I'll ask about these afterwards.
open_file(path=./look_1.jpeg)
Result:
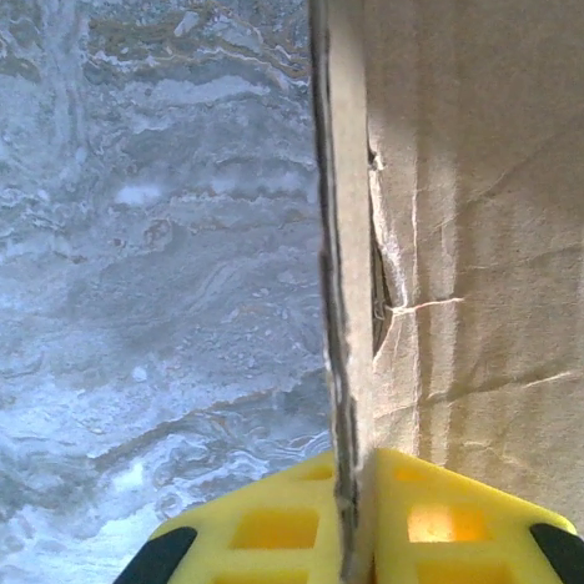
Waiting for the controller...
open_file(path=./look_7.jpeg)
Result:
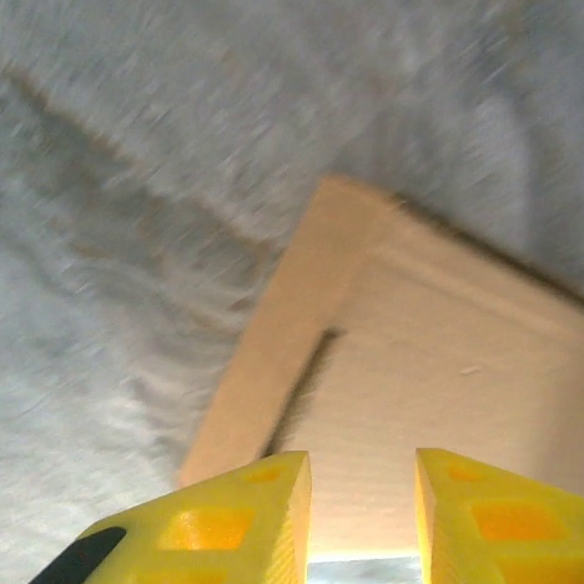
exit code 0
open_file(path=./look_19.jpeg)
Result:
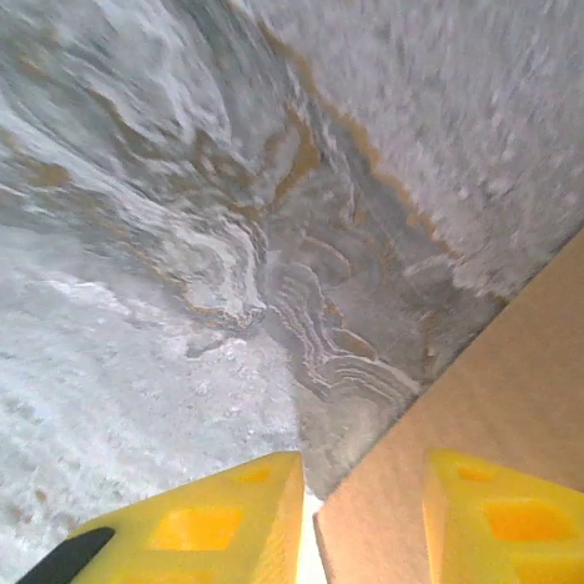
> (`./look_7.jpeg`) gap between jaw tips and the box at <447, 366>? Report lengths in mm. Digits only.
125
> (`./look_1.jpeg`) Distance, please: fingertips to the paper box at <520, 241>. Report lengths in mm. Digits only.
148
